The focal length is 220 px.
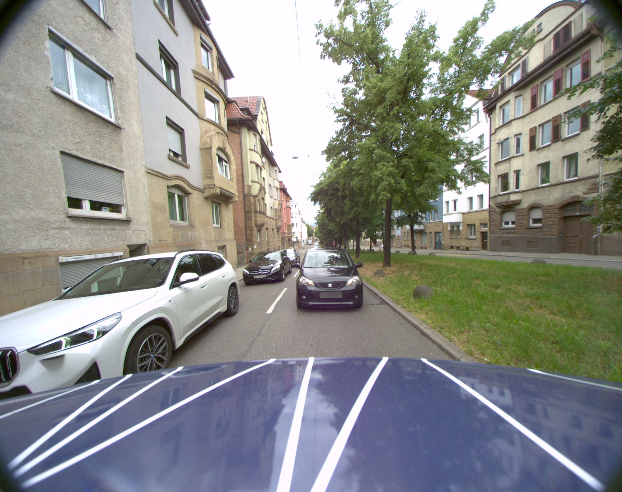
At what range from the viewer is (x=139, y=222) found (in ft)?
26.9

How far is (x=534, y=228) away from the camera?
18.5m

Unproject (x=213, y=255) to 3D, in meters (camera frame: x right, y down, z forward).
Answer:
(-6.21, 0.44, 13.69)

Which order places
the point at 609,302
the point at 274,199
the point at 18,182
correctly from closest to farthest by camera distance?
the point at 609,302, the point at 18,182, the point at 274,199

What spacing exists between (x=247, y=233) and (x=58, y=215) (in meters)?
16.7

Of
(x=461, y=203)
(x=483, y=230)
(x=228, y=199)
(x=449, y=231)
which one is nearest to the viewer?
(x=228, y=199)

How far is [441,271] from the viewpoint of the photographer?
30.2 ft

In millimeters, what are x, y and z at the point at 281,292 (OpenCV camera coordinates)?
(-1124, 1619, 7983)

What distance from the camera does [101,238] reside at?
22.0 feet

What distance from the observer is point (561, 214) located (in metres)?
16.5

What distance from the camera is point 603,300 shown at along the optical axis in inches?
161

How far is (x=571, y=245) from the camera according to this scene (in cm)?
1614

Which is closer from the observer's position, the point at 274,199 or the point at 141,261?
the point at 141,261

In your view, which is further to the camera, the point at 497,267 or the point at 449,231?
the point at 449,231

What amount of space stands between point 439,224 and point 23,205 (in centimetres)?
3793

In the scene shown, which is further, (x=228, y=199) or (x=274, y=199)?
(x=274, y=199)

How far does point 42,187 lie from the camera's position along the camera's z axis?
210 inches

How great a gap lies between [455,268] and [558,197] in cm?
1462

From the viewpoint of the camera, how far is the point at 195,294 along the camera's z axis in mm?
3722

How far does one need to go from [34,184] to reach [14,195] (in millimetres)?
504

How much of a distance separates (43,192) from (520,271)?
592 inches

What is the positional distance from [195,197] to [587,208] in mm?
14989

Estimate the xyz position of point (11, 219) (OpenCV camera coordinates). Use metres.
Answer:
(-6.58, -0.63, 4.77)
